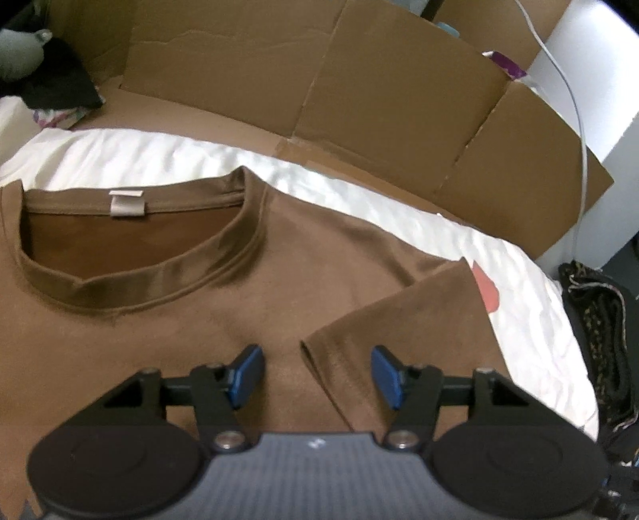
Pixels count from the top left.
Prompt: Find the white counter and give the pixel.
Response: This photo doesn't show any white counter.

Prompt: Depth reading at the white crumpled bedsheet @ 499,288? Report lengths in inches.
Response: 12 in.

